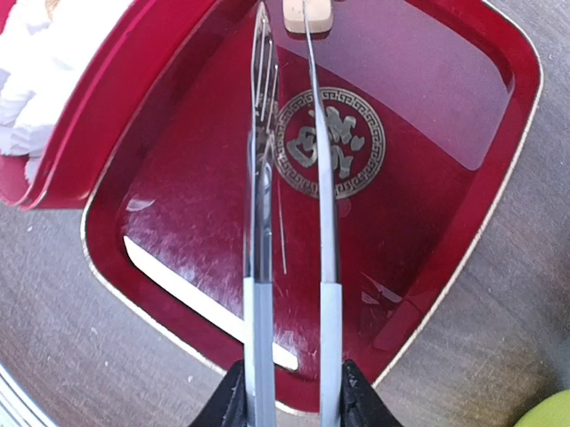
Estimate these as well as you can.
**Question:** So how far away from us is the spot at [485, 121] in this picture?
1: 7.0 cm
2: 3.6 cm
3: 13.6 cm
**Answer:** 3

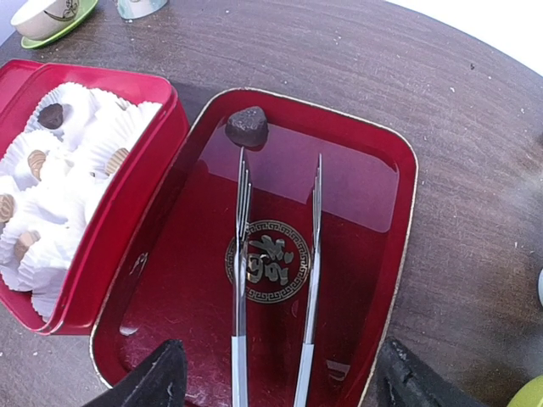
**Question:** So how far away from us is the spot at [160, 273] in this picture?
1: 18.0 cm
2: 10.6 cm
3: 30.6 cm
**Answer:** 1

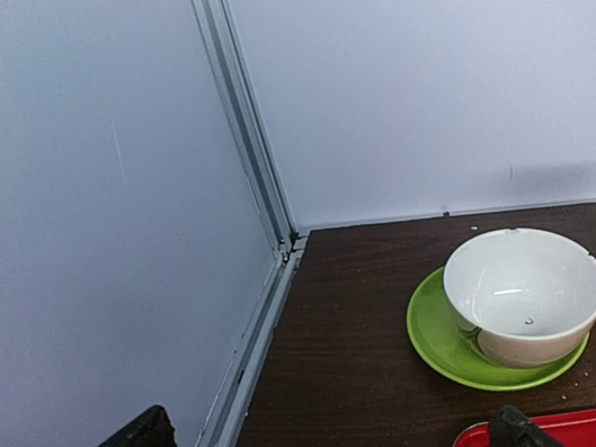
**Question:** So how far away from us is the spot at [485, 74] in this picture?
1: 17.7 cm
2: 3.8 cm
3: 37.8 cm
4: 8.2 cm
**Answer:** 3

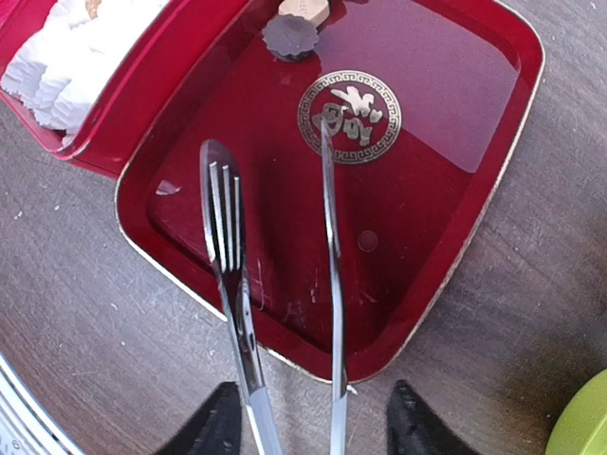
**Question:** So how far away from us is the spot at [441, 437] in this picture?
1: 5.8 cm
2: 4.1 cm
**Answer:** 1

